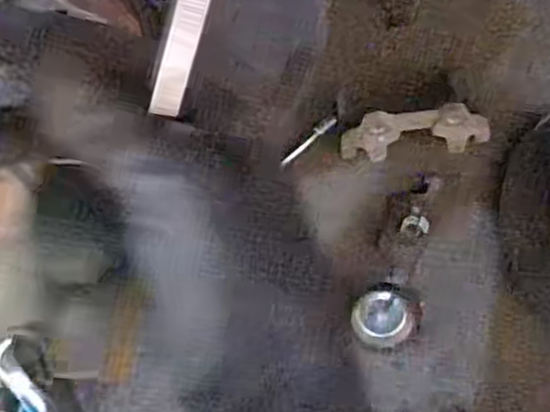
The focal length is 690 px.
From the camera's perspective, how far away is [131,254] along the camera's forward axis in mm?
207

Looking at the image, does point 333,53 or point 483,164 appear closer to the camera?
point 483,164

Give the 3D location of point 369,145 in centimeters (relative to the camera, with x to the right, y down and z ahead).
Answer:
(9.5, -6.1, 67.6)

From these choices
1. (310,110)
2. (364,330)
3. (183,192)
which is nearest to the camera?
(183,192)

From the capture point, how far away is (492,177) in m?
0.665

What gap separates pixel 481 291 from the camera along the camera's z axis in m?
0.644

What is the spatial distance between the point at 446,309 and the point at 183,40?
1.630 ft

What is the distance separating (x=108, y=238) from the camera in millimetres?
209

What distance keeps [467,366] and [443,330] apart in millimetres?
41

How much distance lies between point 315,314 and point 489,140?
52.2cm

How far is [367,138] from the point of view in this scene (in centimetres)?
67.7

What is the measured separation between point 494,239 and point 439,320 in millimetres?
96

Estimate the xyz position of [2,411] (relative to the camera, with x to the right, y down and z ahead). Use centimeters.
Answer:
(-23.9, 18.3, 66.9)

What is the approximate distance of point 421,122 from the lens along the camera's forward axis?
0.651 metres

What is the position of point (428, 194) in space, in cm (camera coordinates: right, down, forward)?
(15.8, -1.1, 68.9)

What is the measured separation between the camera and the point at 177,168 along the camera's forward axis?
0.200m

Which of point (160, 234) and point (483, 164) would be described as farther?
point (483, 164)

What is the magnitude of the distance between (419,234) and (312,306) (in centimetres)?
45.5

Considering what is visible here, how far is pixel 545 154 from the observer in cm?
65.4

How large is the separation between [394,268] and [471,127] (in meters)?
0.160

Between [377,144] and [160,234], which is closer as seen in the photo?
[160,234]

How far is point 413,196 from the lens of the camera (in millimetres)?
697

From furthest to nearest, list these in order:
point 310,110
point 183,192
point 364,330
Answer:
point 310,110 → point 364,330 → point 183,192
